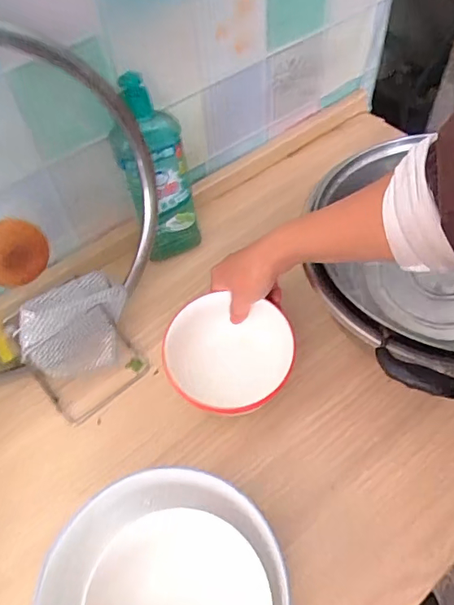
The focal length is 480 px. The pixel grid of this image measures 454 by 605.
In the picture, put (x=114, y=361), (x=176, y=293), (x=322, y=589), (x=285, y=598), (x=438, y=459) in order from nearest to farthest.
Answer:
1. (x=285, y=598)
2. (x=322, y=589)
3. (x=438, y=459)
4. (x=114, y=361)
5. (x=176, y=293)

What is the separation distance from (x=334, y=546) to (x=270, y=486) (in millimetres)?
73

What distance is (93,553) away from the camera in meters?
0.349

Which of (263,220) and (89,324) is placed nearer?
(89,324)

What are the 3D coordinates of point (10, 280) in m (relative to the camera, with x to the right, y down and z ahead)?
(-0.172, -0.018, 0.384)

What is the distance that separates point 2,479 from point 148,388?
0.158 metres

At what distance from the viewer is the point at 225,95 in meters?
0.573

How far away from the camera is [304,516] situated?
0.431 meters

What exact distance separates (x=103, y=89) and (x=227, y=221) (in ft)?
0.807

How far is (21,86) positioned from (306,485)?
429mm

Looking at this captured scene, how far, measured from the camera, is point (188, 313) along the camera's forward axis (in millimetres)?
481

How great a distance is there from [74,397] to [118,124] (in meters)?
0.274

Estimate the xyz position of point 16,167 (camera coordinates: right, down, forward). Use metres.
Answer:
(-0.204, -0.131, 0.466)

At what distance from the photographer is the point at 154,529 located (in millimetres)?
358

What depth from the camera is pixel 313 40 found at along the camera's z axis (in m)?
0.596

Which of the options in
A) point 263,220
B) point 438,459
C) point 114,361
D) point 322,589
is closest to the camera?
point 322,589

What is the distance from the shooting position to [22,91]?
40.7 cm

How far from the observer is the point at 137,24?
0.450 meters

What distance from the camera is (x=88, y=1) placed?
16.39 inches

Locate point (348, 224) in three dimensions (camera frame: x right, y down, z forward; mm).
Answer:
(94, -61, 371)

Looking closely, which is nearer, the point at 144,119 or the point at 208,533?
the point at 208,533

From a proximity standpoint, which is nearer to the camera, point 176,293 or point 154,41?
point 154,41

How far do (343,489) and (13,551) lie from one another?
299 millimetres
